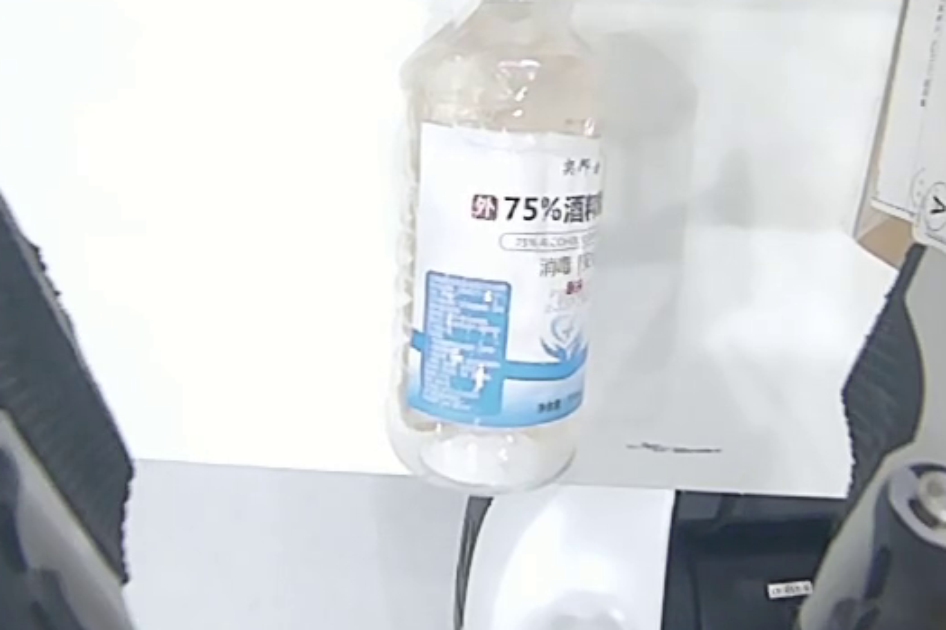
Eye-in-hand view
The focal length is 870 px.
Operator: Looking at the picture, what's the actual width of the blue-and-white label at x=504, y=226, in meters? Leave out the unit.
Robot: 0.052
